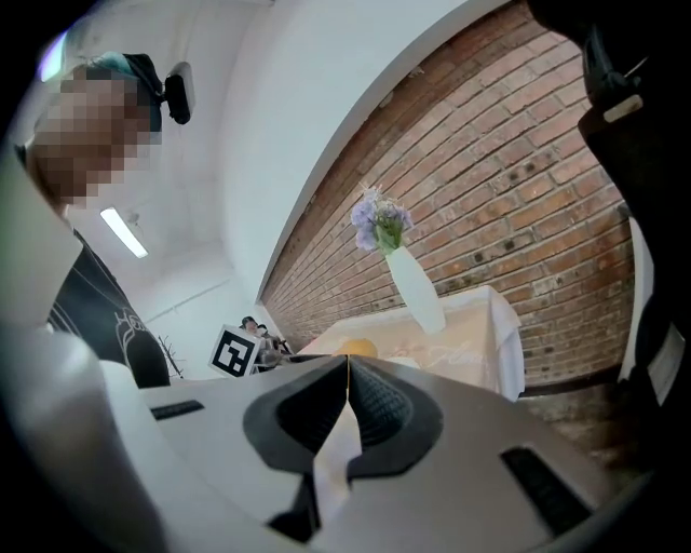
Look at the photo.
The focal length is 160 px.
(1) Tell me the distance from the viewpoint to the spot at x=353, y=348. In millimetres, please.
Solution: approx. 243 mm
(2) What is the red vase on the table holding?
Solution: The vase is white, not red, and it holds purple flowers with some green leaves.
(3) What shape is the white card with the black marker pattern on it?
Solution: Square
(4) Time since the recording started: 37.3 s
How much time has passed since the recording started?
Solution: 37.3 s
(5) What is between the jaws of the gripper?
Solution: A thin, pale, pointed strip
